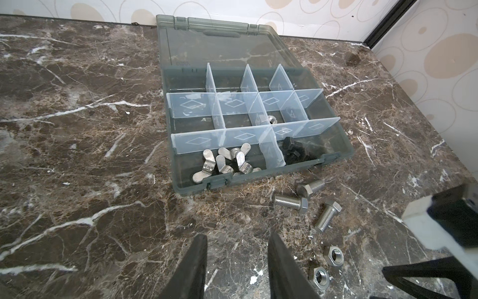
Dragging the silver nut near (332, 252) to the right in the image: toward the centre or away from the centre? away from the centre
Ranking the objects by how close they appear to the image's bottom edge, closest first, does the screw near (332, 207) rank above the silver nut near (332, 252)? no
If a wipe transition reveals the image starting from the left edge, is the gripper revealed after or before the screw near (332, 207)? before
